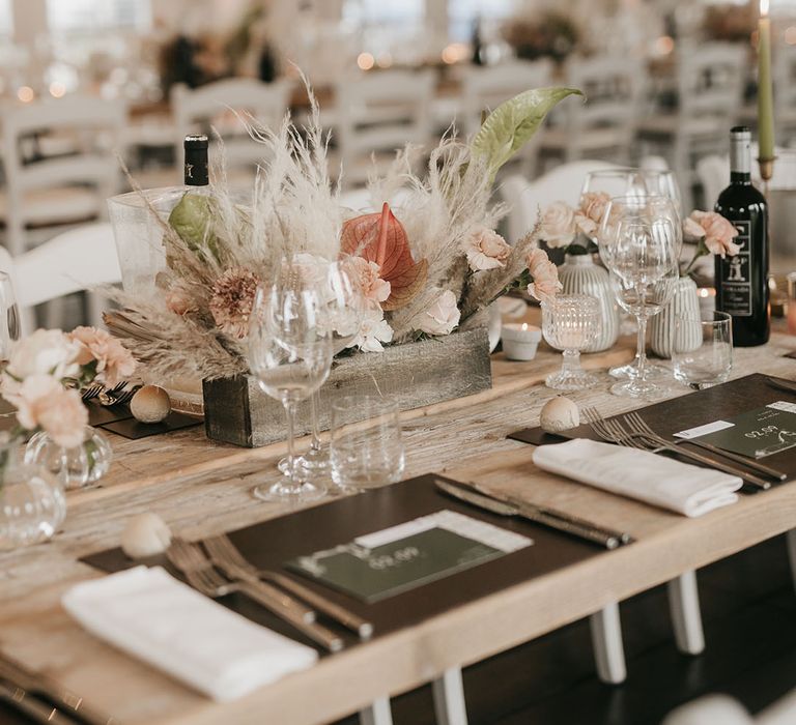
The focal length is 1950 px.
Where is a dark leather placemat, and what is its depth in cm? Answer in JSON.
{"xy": [368, 521], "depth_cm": 171.8}
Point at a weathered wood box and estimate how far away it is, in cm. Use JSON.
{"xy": [354, 377], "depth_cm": 202.7}
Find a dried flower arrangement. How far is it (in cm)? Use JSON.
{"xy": [309, 216], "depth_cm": 194.9}
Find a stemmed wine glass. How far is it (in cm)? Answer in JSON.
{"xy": [289, 360], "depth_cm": 178.6}
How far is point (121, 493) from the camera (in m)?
1.860
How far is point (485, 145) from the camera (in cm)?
217.2
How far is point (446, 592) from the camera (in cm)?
156.8
